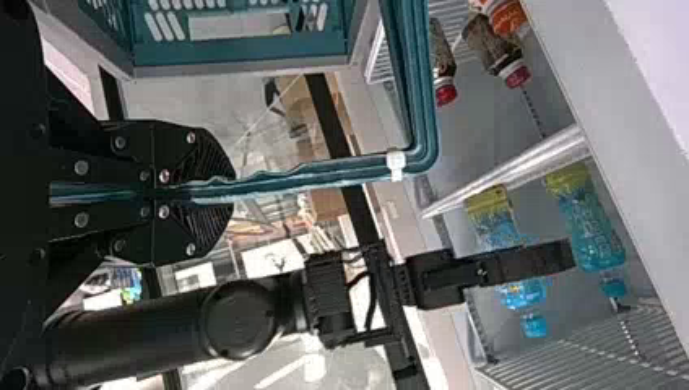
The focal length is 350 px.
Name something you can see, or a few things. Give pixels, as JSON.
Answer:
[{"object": "basket", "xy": [244, 57]}]

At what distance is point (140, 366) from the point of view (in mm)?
328

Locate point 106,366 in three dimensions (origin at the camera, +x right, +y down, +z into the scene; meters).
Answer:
(-0.219, 0.160, 0.321)

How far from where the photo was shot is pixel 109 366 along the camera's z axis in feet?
1.057

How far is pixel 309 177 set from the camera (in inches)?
6.45

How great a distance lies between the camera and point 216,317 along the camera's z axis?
12.93 inches

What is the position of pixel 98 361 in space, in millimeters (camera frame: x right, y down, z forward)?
(-225, 154, 319)

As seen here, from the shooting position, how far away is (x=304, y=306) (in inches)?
13.70

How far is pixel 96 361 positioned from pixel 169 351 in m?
0.065

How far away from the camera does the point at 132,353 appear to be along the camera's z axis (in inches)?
12.70

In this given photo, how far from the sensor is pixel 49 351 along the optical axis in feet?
1.045

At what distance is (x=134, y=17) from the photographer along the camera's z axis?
14.22 inches
